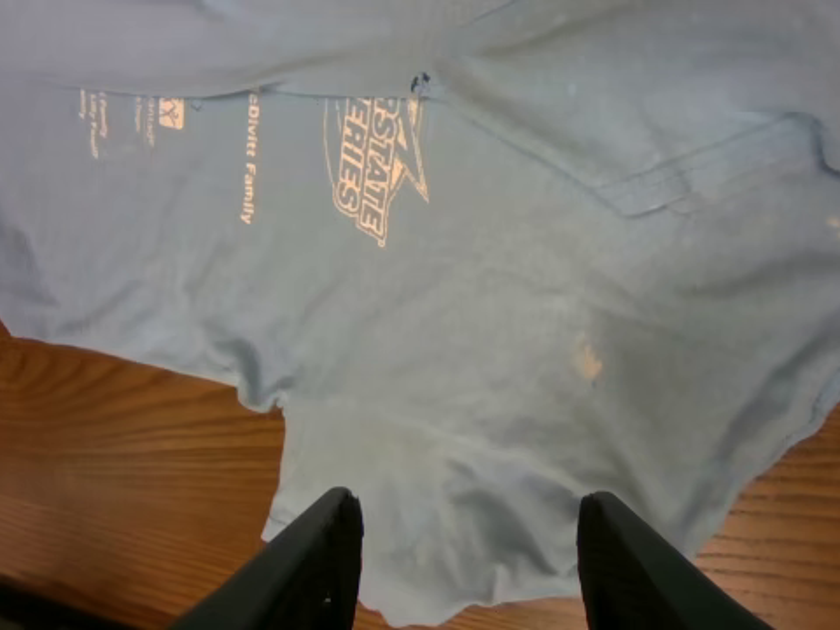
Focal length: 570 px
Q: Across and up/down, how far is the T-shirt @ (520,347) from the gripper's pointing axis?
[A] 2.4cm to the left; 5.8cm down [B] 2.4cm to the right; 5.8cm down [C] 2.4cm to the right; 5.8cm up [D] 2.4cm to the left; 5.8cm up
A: [B]
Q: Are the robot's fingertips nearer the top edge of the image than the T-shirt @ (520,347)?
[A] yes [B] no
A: [B]
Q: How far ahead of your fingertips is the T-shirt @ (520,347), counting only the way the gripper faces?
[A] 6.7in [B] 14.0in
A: [A]
